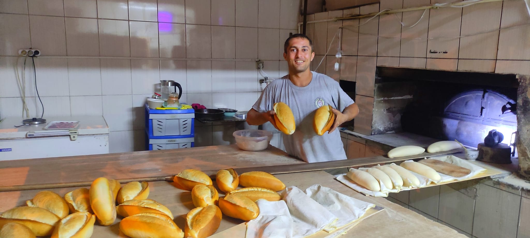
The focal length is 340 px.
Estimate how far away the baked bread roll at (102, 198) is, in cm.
104.8
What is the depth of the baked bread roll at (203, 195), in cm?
118.6
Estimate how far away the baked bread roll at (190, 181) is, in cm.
136.6
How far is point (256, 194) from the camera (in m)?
1.24
